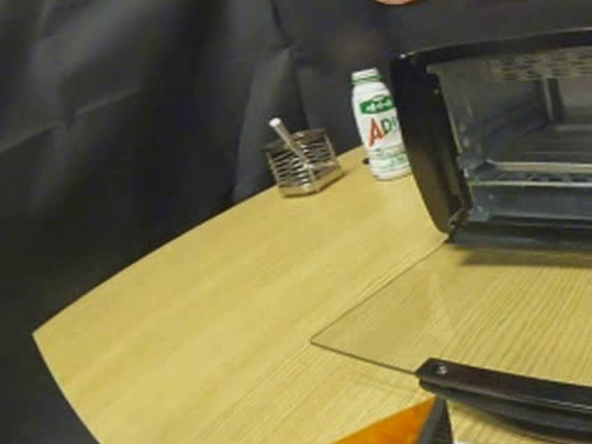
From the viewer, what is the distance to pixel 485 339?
25.8 centimetres

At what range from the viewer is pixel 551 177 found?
0.988ft

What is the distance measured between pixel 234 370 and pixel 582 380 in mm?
260

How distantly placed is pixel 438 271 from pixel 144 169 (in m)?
1.011

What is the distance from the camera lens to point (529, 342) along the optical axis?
0.773ft

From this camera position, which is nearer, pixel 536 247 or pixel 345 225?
pixel 536 247

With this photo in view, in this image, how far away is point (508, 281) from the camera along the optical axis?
0.996 ft

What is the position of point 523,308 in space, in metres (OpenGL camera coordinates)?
(0.146, -0.066, -0.269)

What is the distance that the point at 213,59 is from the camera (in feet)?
3.874

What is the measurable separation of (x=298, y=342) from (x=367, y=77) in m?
0.515

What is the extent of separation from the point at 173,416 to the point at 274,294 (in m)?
0.181

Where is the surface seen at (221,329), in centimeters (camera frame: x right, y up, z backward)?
(-7.9, -11.1, -43.2)

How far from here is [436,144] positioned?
1.118 ft

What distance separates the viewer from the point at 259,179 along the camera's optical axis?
1.335 meters

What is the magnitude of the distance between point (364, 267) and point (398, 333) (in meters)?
0.137

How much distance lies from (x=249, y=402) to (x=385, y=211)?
345 millimetres

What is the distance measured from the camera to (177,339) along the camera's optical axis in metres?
0.458

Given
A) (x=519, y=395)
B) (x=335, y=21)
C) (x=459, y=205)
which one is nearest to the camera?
(x=519, y=395)

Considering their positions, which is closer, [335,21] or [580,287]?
[580,287]

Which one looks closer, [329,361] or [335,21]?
[329,361]

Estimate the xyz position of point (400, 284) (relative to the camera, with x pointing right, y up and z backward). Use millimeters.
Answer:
(85, -59, -371)

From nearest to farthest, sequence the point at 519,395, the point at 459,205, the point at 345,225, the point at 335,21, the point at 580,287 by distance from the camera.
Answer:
1. the point at 519,395
2. the point at 580,287
3. the point at 459,205
4. the point at 345,225
5. the point at 335,21

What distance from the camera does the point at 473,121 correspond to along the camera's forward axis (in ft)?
1.143
